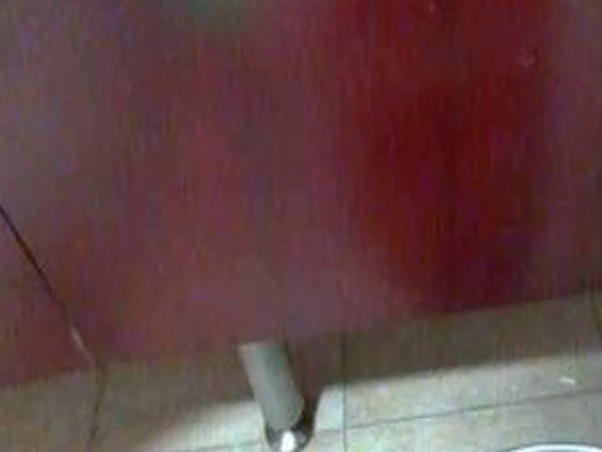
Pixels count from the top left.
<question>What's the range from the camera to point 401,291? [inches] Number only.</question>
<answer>19.7</answer>
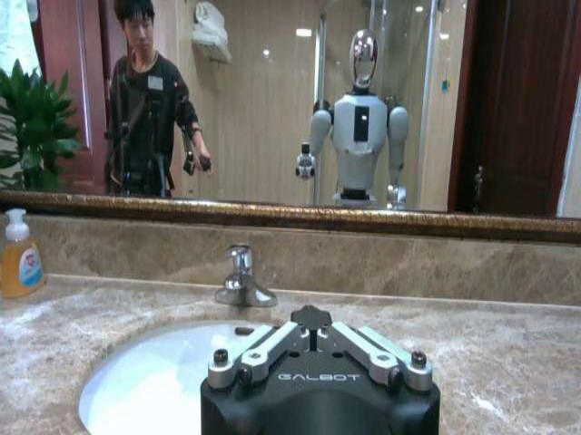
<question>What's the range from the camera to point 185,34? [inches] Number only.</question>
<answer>88.9</answer>
